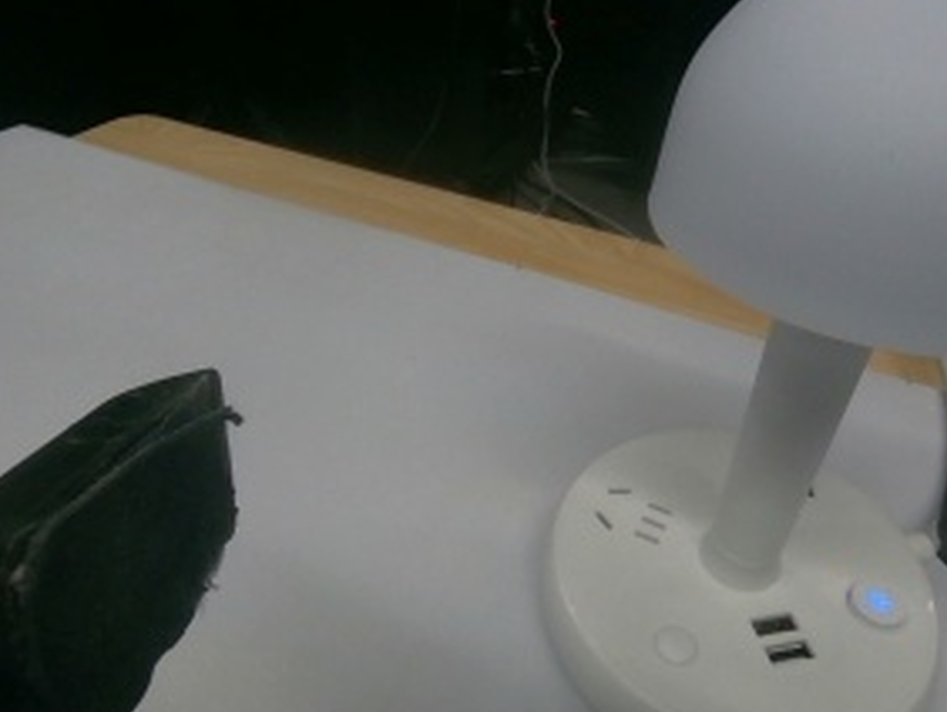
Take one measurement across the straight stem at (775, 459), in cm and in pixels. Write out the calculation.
Physical size ≈ 2.1 cm
Edge pixels: (736, 447), (816, 472)
Apparent size = √((816 - 736)² + (472 - 447)²) = 84 px
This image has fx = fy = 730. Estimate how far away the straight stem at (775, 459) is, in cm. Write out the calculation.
Depth = focal length × physical size / apparent size = 730 × 2.1 / 84 = 18.2 cm
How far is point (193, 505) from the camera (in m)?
0.078
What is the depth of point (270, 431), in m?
0.300
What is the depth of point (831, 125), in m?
0.117
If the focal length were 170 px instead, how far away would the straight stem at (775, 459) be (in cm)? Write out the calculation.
Depth = focal length × physical size / apparent size = 170 × 2.1 / 84 = 4.2 cm
